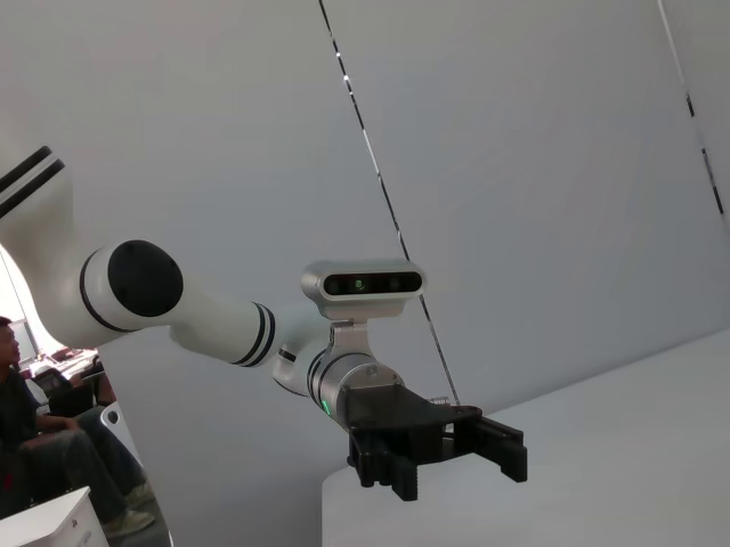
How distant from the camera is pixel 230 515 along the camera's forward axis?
90.0 cm

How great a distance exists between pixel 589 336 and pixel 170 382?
54.7 cm

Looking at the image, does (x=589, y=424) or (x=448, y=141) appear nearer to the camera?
(x=589, y=424)

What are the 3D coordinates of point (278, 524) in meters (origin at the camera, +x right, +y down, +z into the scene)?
(-0.122, 0.326, 0.906)

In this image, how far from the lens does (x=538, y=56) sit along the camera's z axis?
2.880 ft

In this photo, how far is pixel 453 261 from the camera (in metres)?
0.90

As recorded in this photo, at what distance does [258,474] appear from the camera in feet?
2.94

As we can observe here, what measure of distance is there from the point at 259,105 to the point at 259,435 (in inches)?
16.55

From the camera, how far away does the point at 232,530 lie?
0.90 m

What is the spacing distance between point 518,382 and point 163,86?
1.941 ft

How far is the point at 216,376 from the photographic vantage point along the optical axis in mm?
880

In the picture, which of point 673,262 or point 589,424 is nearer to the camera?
point 589,424

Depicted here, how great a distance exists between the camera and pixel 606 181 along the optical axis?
89.9cm

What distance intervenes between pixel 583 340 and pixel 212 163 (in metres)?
0.53

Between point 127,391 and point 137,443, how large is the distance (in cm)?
6.9

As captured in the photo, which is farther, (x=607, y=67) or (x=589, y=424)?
(x=607, y=67)

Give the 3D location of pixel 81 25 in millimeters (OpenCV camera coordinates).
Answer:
(-351, -301, 841)

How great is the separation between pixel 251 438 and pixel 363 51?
511mm

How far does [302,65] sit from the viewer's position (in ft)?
2.83

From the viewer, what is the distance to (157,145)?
860 millimetres

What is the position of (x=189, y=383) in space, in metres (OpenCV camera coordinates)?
(-0.231, 0.137, 0.878)
